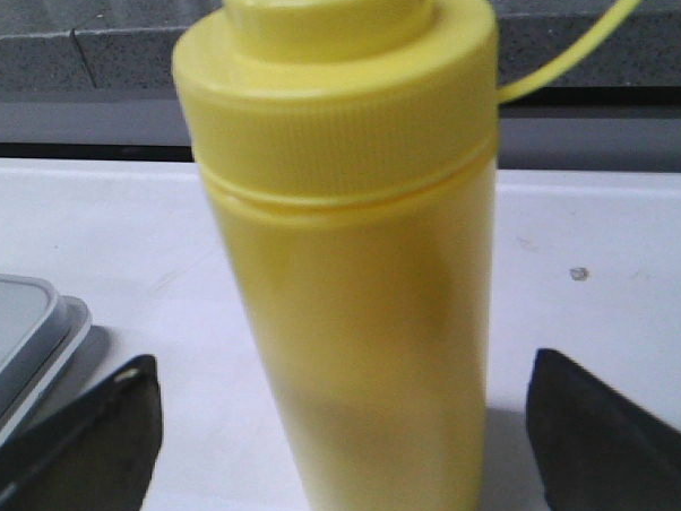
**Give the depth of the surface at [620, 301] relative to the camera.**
0.256 m

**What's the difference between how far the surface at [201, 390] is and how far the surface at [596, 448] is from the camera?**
0.160 m

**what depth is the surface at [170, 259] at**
0.325 m

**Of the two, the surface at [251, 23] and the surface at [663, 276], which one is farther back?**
the surface at [663, 276]

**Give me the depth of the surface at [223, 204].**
0.105 m

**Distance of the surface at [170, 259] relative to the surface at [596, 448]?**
0.275 m

